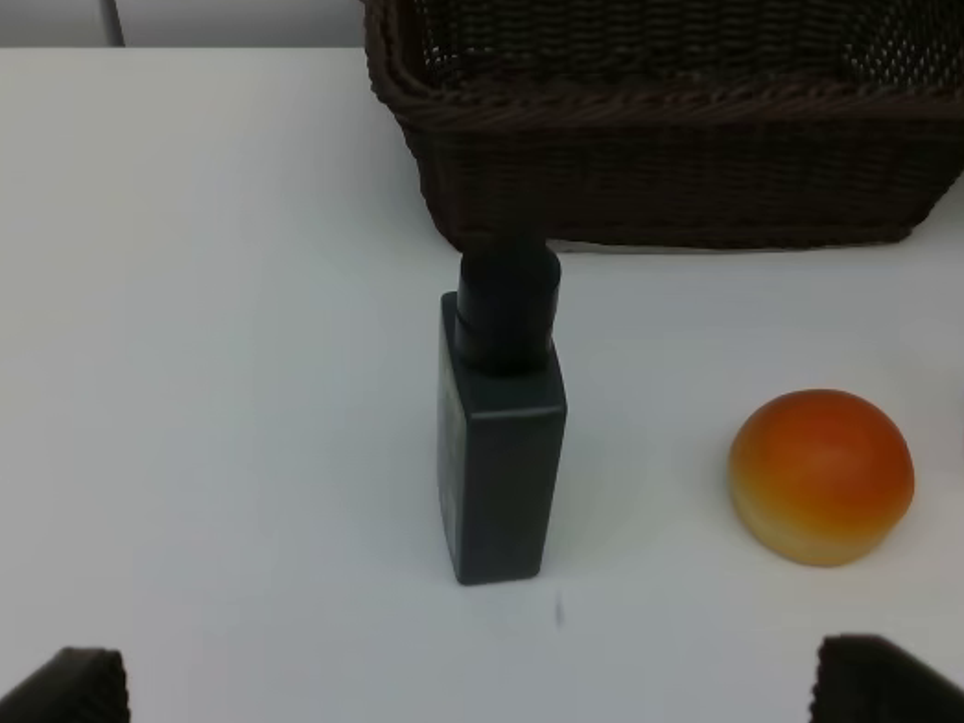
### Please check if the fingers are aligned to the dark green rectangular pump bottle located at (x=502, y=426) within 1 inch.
nope

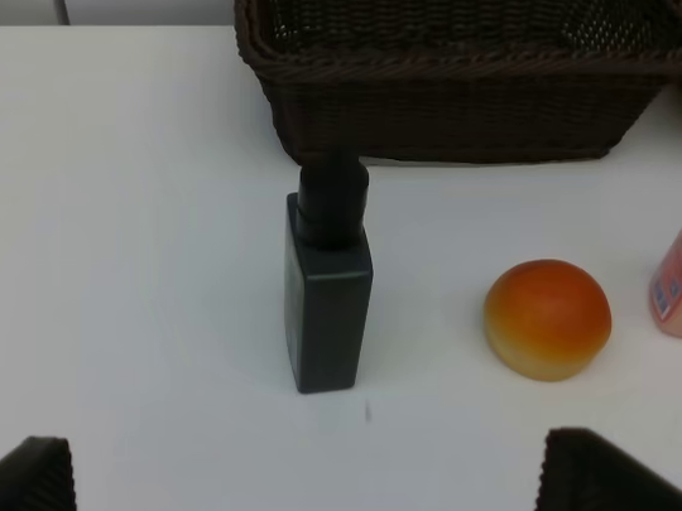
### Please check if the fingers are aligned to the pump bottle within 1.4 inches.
nope

